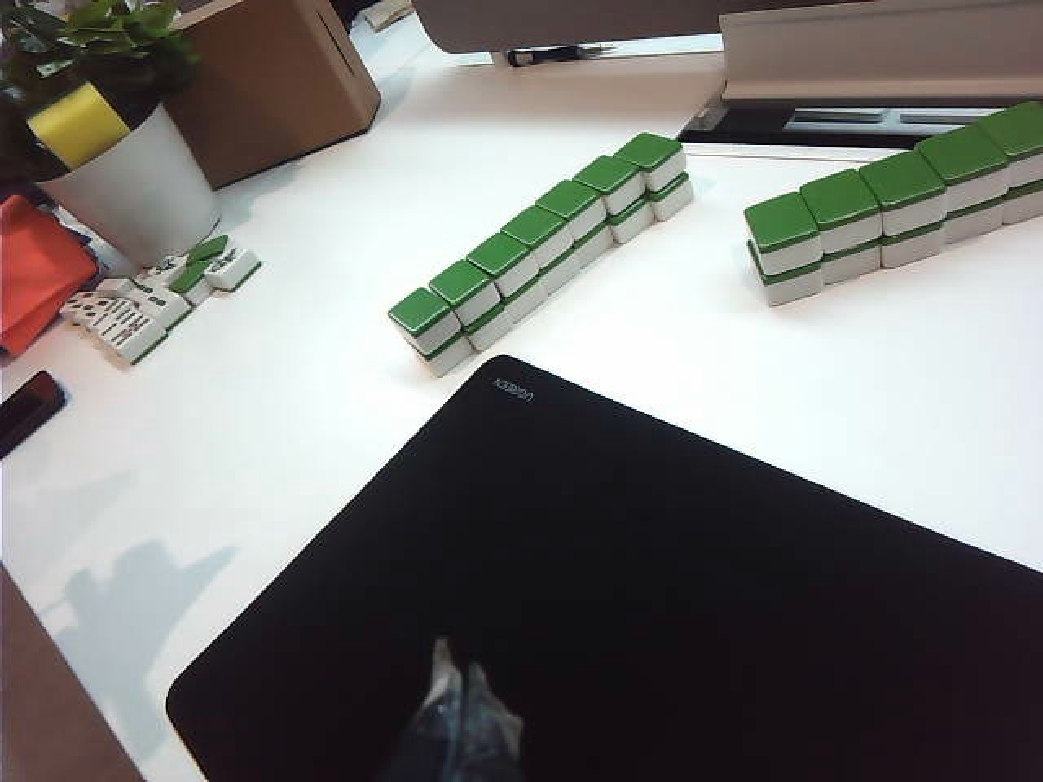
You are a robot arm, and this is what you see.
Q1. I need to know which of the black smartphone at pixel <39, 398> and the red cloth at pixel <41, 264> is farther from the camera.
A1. The red cloth

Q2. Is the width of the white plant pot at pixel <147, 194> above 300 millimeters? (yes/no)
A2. No

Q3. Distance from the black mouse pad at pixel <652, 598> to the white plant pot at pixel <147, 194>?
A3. 701 millimeters

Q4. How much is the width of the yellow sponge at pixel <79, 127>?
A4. 72 millimeters

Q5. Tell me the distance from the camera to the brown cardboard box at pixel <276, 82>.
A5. 851 millimeters

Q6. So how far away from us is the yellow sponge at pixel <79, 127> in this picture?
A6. 728 millimeters

